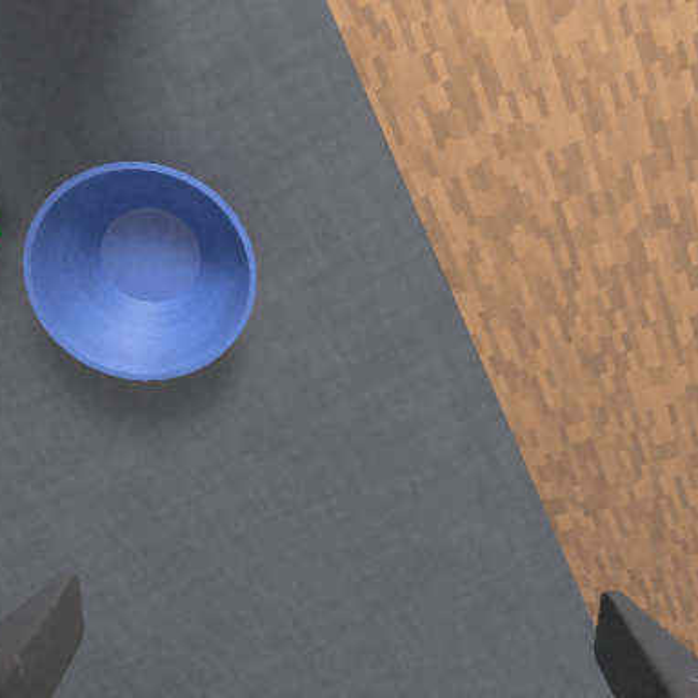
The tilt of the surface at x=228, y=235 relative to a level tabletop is 56°.
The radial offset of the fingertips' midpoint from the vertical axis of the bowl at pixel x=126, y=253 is 0.05 m.
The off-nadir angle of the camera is 26°.
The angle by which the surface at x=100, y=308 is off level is 54°.
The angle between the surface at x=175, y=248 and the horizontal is 0°.
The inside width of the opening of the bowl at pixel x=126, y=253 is 0.08 m.
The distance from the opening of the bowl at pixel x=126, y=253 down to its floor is 0.03 m.
